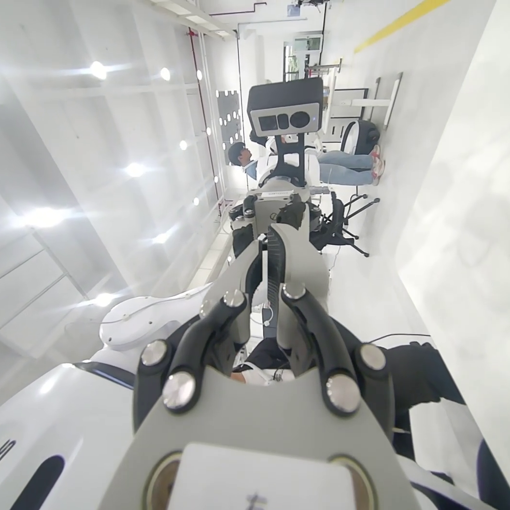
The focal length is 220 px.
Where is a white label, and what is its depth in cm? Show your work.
Location: (216, 477)
Endpoints: (177, 476), (350, 476)
Span in the image = 350 - 177 = 173 px
True span: about 3.6 cm
Depth = focal length * true span / span in the image = 220 * 3.6 / 173 = 4.6 cm
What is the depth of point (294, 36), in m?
5.04
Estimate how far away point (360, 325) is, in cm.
264.4
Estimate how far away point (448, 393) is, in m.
0.63
